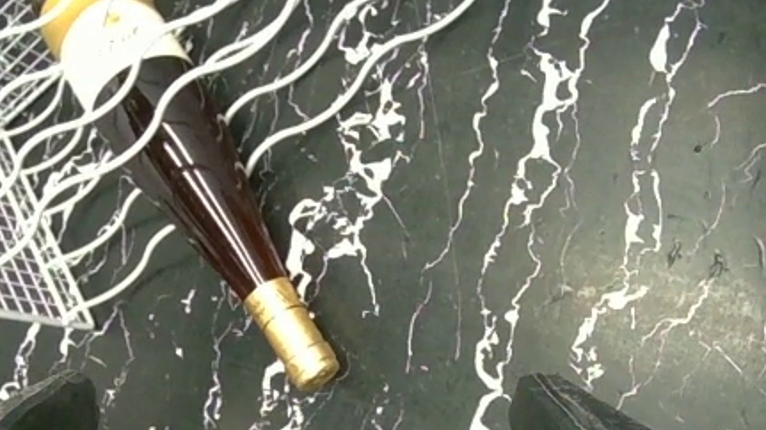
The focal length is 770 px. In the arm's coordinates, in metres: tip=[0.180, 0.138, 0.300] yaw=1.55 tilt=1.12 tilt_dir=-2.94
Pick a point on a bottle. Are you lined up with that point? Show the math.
Bottle: at (183, 167)
Spot straight below the gripper: (552, 426)
Error right in the picture ≈ -0.192 m
Error up in the picture ≈ 0.153 m
Picture right, in the arm's axes = (cos(yaw), sin(yaw)) = (cos(1.55), sin(1.55)) = (0.021, 1.000)
Picture up, in the arm's axes = (-sin(yaw), cos(yaw)) = (-1.000, 0.021)
Move = error right × picture right + error up × picture up = -0.192 × (0.021, 1.000) + 0.153 × (-1.000, 0.021) = (-0.157, -0.189) m
Goal = tip + move = (0.180, 0.138) + (-0.157, -0.189) = (0.023, -0.051) m
Length of the move = √((-0.157)² + (-0.189)²) = 0.246 m
Lined up (within 0.02 m)? 0.246 ≥ 0.02, so no
